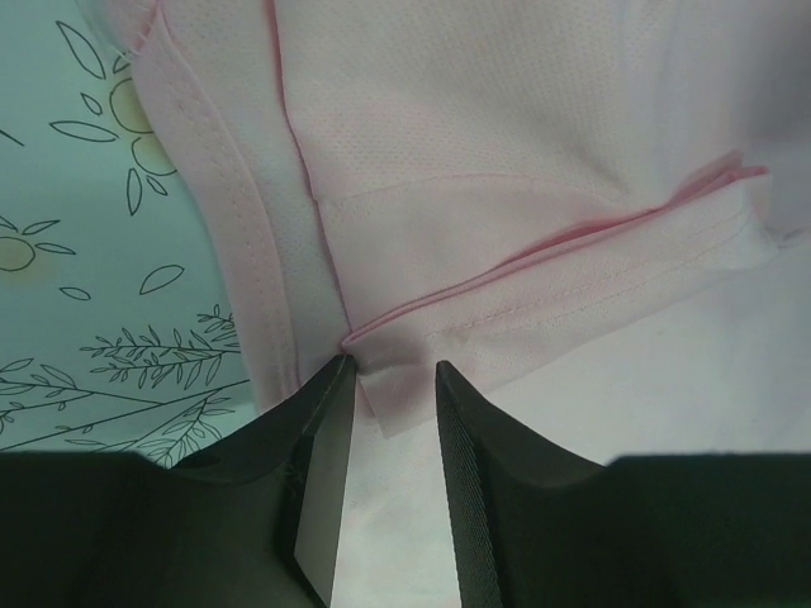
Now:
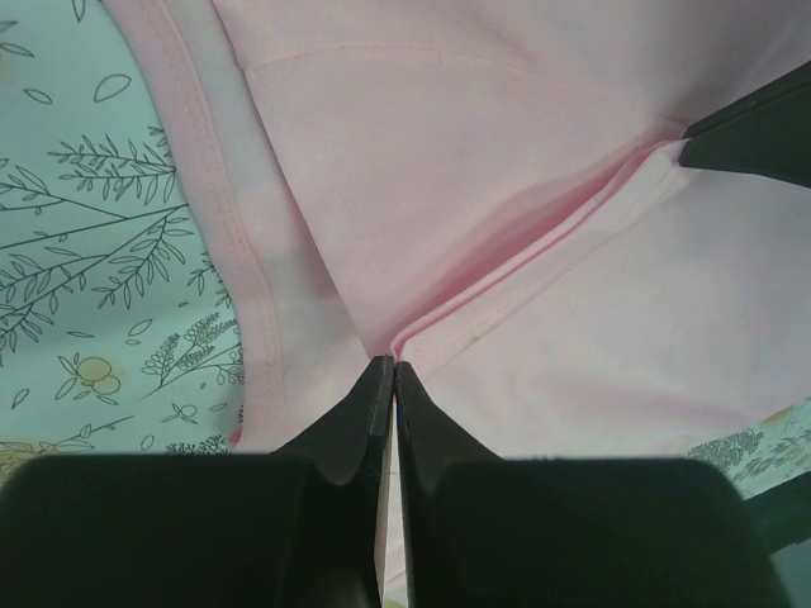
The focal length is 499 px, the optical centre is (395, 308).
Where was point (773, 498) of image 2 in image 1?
hidden
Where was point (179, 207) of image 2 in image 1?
[222, 387]
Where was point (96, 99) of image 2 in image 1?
[142, 291]
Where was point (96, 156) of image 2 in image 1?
[136, 347]
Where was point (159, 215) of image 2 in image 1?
[198, 398]
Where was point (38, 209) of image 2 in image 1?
[62, 404]
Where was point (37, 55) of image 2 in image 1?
[79, 252]
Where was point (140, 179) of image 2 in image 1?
[182, 365]
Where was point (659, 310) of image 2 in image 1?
[677, 433]
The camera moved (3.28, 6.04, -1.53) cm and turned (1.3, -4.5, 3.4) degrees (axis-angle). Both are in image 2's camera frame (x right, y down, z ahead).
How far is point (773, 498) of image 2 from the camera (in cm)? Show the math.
Same point in image 1: hidden, so can't triangulate
Depth by eye ~ 44.9 cm
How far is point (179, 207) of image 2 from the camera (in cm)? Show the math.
Same point in image 1: (222, 387)
Lens distortion: small
Without the rotation = (222, 387) rotated by (-1.3, 4.5, -3.4) degrees = (269, 405)
Shift in y = 405 - 207 = 198 px
Pixels from centre = 405 - 308 = 97 px
Depth = (focal length * move down - pixels from centre * move ahead) / shift = (499 * 6.04 - 97 * (-1.53)) / 198 = (3013.96 - (-148.41)) / 198 = 3162.37 / 198 = 16.0 cm
